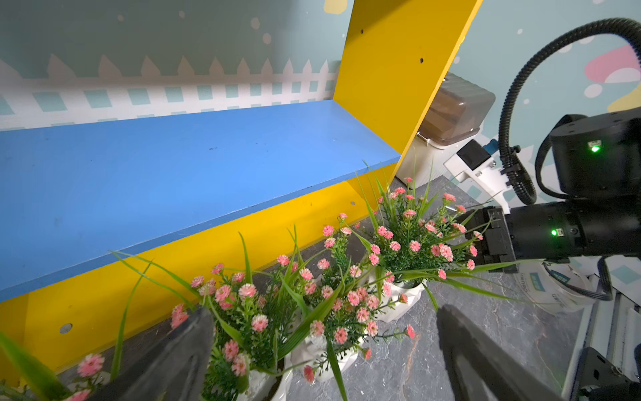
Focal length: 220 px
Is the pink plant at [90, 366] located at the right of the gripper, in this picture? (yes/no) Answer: No
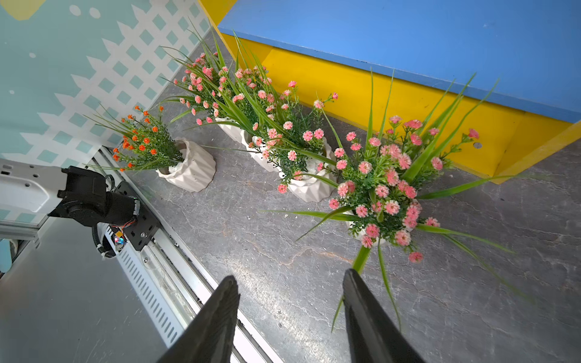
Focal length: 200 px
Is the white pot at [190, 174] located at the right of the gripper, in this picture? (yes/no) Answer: No
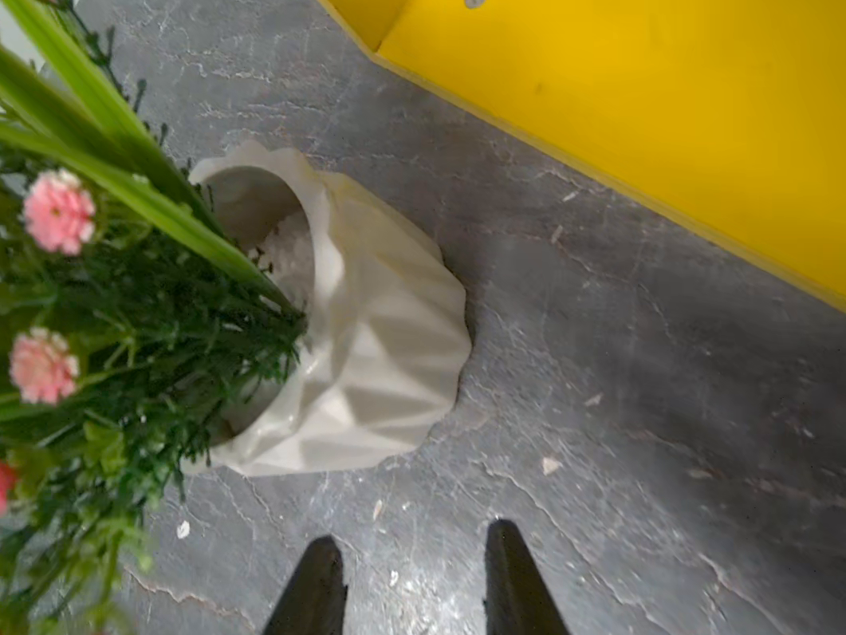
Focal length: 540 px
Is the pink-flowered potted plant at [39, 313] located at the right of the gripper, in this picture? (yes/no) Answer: No
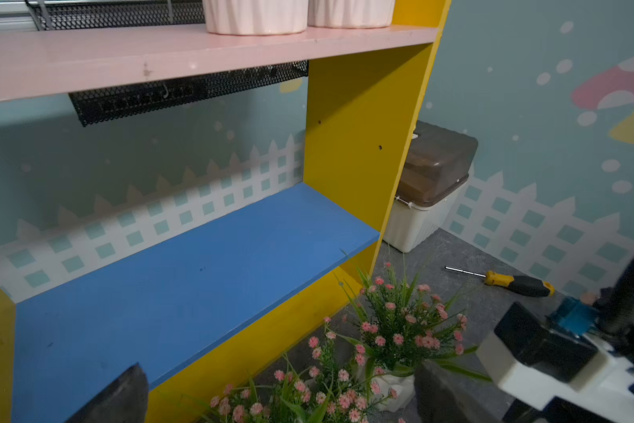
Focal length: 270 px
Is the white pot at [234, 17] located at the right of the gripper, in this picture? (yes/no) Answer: No
